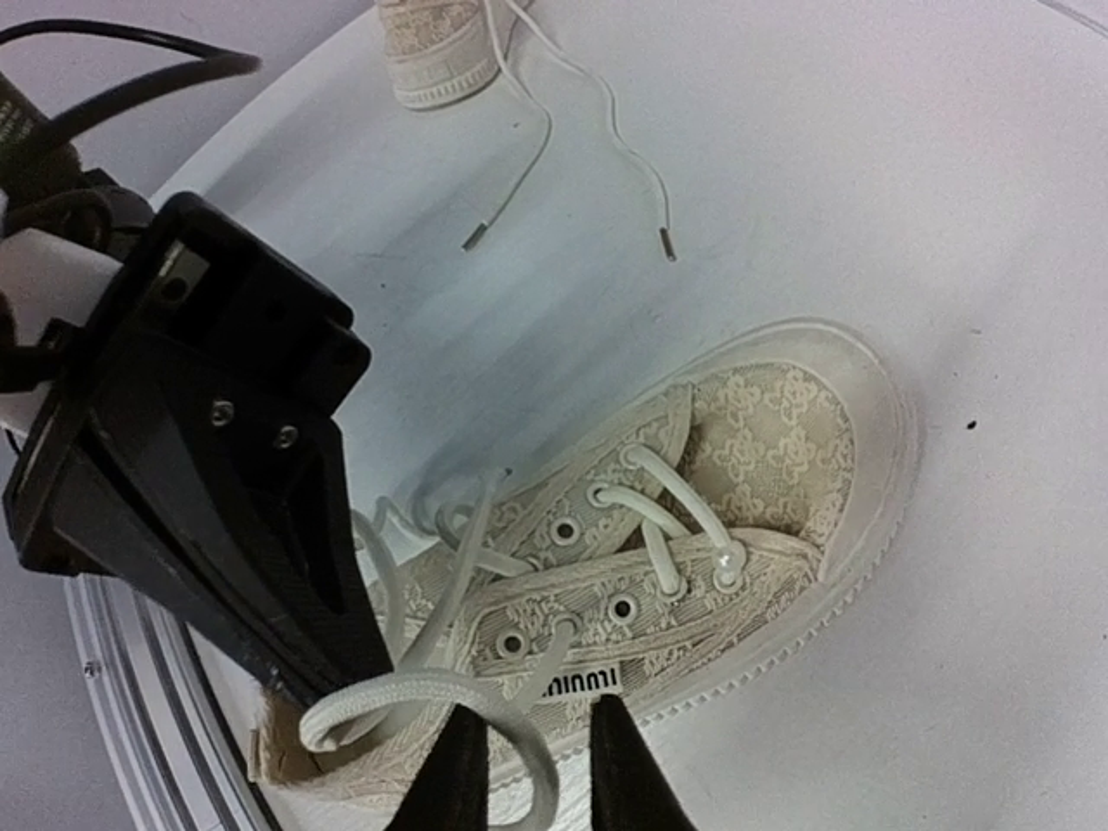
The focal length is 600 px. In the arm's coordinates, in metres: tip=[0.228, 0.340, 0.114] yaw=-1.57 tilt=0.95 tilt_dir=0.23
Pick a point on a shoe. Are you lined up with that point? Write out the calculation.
Shoe: at (698, 537)
Where the gripper would land if lowered straight down: (650, 698)
Error right in the picture ≈ 0.023 m
Error up in the picture ≈ 0.046 m
Picture right, in the arm's axes = (cos(yaw), sin(yaw)) = (cos(-1.57), sin(-1.57)) = (0.001, -1.000)
Picture up, in the arm's axes = (-sin(yaw), cos(yaw)) = (1.000, 0.001)
Move = error right × picture right + error up × picture up = 0.023 × (0.001, -1.000) + 0.046 × (1.000, 0.001) = (0.046, -0.023) m
Goal = tip + move = (0.228, 0.340) + (0.046, -0.023) = (0.274, 0.317) m
Length of the move = √(0.046² + (-0.023)²) = 0.051 m
Lined up (within 0.02 m)? 0.051 ≥ 0.02, so no
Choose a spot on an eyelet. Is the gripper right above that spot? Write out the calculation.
Eyelet: at (563, 528)
Where the gripper would land if lowered straight down: (650, 698)
Error right in the picture ≈ -0.015 m
Error up in the picture ≈ 0.051 m
Picture right, in the arm's axes = (cos(yaw), sin(yaw)) = (cos(-1.57), sin(-1.57)) = (0.001, -1.000)
Picture up, in the arm's axes = (-sin(yaw), cos(yaw)) = (1.000, 0.001)
Move = error right × picture right + error up × picture up = -0.015 × (0.001, -1.000) + 0.051 × (1.000, 0.001) = (0.051, 0.015) m
Goal = tip + move = (0.228, 0.340) + (0.051, 0.015) = (0.279, 0.355) m
Length of the move = √(0.051² + 0.015²) = 0.053 m
Lined up (within 0.02 m)? 0.053 ≥ 0.02, so no
